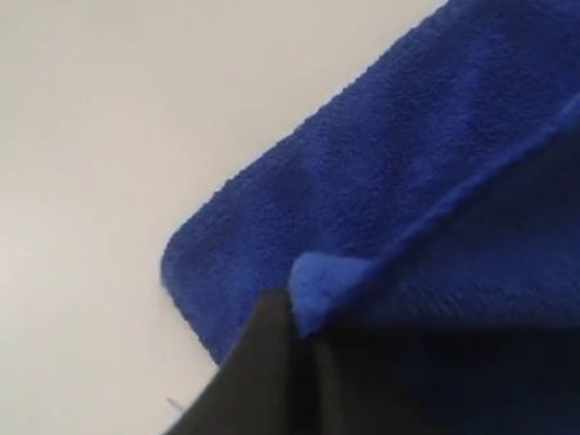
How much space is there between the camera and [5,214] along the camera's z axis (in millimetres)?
212

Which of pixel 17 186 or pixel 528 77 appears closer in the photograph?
pixel 528 77

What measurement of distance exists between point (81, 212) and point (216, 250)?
4.8cm

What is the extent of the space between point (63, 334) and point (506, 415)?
12.7 centimetres

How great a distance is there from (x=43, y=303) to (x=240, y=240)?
67 mm

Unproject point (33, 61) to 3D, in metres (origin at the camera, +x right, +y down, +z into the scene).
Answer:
(-0.085, -0.052, 0.216)

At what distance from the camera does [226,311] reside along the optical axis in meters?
0.183

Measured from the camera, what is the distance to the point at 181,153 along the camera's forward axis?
0.198m

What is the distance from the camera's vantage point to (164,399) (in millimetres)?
191

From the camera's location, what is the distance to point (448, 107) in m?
0.172

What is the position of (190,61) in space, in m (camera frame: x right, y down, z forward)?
(-0.031, -0.048, 0.200)

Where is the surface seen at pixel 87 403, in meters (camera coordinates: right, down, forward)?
(-0.059, 0.054, 0.197)

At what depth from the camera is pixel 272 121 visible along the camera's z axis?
19.1 cm

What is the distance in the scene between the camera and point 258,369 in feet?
0.293

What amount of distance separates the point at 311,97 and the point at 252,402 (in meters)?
0.121

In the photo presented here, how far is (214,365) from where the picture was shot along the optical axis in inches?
7.40

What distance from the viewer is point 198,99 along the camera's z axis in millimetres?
198

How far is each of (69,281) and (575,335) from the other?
0.465ft

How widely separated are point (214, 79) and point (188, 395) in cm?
9.2
